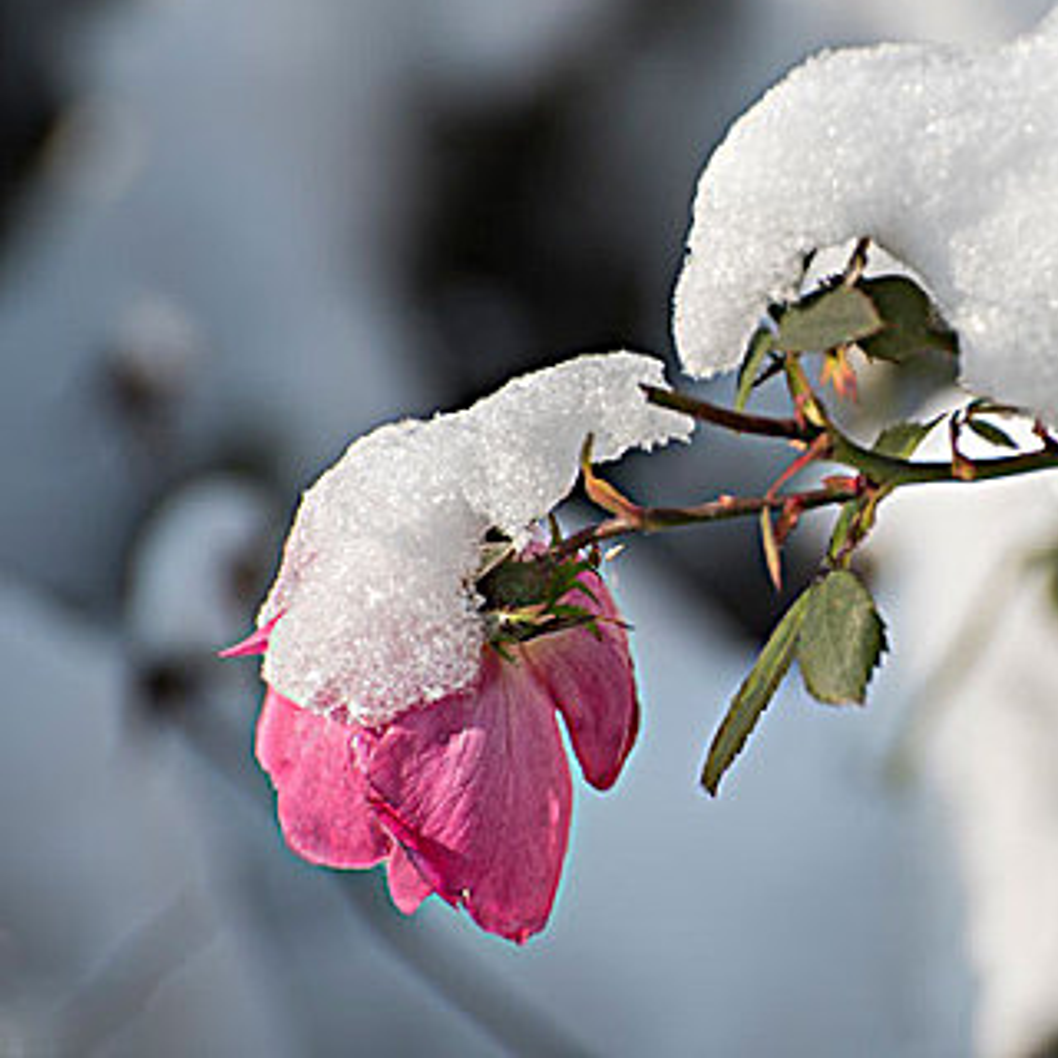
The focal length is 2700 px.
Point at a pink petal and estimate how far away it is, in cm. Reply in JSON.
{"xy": [477, 798], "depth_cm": 40.2}
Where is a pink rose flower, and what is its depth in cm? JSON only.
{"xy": [461, 772], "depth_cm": 40.4}
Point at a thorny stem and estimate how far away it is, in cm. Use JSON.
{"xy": [821, 451], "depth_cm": 39.6}
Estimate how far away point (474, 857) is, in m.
0.403
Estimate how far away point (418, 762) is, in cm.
40.5
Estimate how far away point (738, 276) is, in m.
0.398
